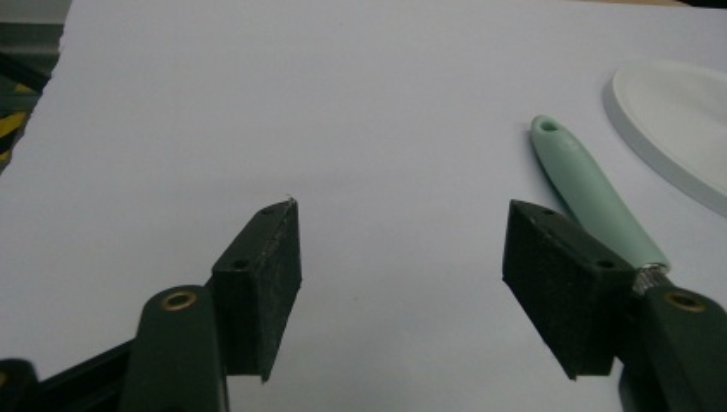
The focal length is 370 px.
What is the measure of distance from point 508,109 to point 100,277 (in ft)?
0.859

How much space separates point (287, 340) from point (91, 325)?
0.232 ft

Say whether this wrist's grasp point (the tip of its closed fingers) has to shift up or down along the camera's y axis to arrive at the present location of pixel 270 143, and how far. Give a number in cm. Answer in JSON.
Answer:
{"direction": "up", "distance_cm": 4.3}

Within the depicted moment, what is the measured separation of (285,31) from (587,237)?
11.05 inches

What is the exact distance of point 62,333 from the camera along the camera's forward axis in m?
0.131

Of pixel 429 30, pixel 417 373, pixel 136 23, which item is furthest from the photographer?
pixel 429 30

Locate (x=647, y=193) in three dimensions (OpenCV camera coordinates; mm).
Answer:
(178, -8, 232)

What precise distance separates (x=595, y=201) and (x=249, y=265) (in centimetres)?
18.1

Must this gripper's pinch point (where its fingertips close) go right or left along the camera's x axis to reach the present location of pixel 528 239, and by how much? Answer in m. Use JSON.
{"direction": "right", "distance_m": 0.031}

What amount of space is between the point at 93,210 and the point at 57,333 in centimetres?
5.7

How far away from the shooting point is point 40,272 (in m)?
0.144

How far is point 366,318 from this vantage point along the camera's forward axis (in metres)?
0.152

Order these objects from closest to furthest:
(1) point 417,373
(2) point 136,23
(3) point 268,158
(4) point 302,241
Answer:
(1) point 417,373
(4) point 302,241
(3) point 268,158
(2) point 136,23

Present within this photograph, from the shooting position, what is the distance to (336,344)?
14.3cm

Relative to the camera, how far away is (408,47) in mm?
307

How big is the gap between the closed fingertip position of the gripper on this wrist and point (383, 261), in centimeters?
6.0

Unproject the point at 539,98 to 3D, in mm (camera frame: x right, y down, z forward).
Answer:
(135, -83, 285)

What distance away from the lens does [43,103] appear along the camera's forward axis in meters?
0.204

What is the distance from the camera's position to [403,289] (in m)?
0.163

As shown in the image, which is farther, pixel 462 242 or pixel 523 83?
pixel 523 83

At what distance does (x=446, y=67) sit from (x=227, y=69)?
16.5 cm

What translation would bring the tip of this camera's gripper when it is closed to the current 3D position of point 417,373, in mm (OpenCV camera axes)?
(11, 56, 27)

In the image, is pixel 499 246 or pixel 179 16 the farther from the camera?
pixel 179 16

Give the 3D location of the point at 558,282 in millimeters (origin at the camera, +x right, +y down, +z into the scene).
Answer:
(42, 16, 80)

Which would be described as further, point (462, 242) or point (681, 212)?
point (681, 212)

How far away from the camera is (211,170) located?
0.625ft

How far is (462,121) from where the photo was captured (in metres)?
0.251
